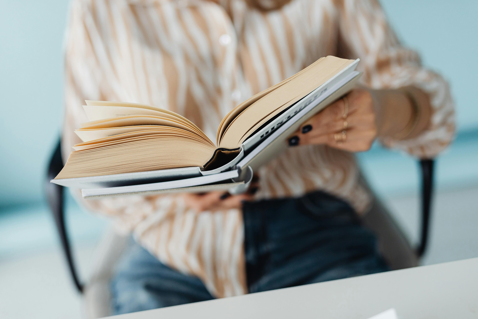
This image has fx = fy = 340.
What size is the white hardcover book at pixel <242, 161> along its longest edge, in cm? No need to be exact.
24 cm

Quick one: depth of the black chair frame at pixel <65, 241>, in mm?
535 mm

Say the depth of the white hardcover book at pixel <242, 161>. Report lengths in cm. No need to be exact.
27 cm

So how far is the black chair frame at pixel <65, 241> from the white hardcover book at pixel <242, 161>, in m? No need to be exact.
0.40 m

